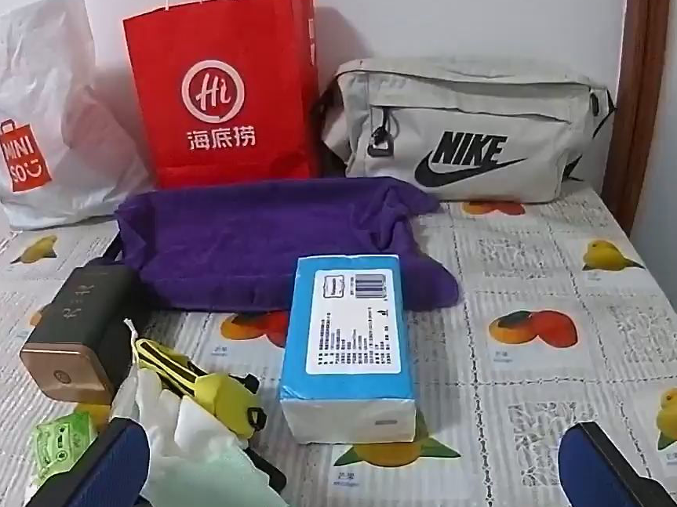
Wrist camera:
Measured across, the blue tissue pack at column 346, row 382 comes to 9 cm.
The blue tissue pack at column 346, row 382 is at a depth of 31 cm.
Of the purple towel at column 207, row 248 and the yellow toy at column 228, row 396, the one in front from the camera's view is the yellow toy.
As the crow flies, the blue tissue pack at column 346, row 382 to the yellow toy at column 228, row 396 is 8 cm.
